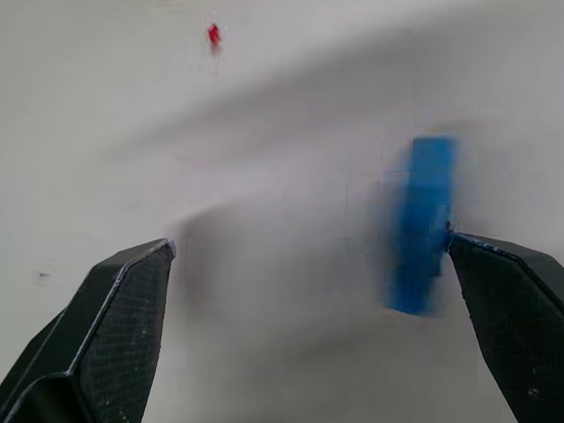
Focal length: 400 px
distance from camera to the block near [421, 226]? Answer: 105 mm
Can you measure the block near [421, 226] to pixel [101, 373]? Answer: 81 mm
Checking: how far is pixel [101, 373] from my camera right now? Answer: 61 mm
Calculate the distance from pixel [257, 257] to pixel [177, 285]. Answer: 24 mm
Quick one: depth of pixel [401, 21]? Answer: 122 mm
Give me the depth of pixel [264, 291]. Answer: 110 mm
